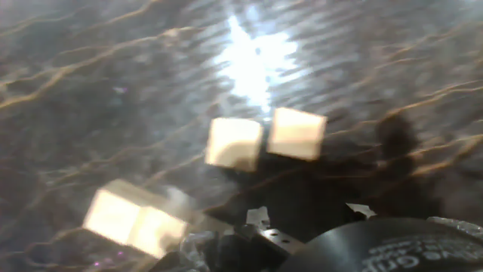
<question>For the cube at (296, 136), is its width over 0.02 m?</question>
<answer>yes</answer>
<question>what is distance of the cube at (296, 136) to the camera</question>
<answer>around 0.236 m</answer>
